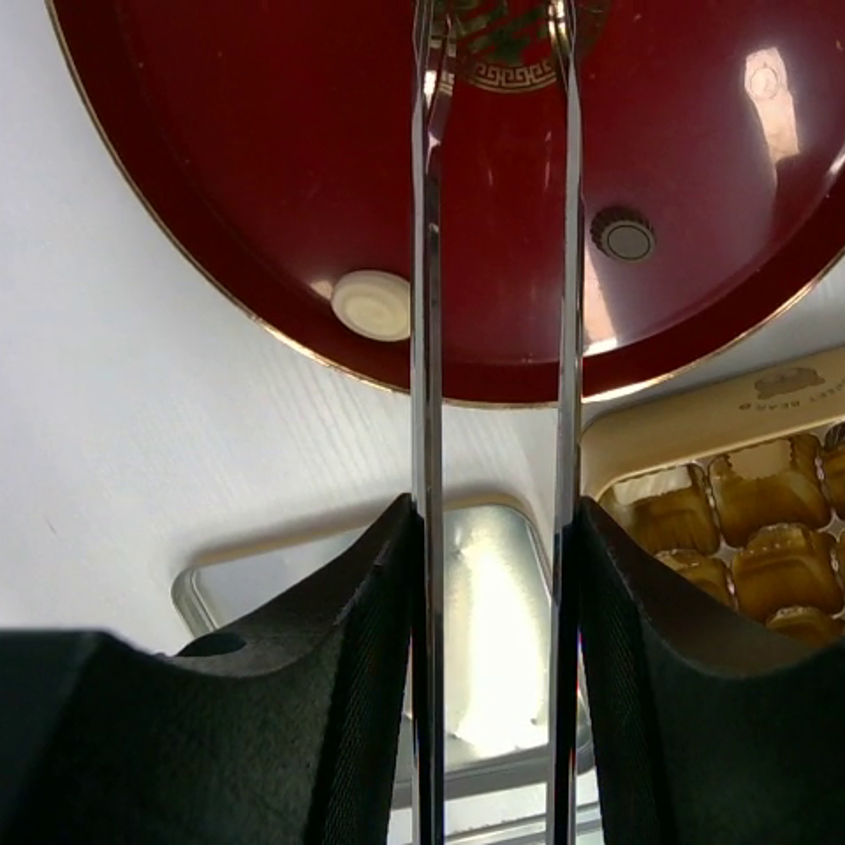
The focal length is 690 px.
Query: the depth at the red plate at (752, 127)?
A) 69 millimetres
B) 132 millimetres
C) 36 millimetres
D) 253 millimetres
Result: D
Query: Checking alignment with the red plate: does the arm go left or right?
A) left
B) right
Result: B
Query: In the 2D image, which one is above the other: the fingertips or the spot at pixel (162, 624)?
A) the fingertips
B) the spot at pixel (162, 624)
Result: A
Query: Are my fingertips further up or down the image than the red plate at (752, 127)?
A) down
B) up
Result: A
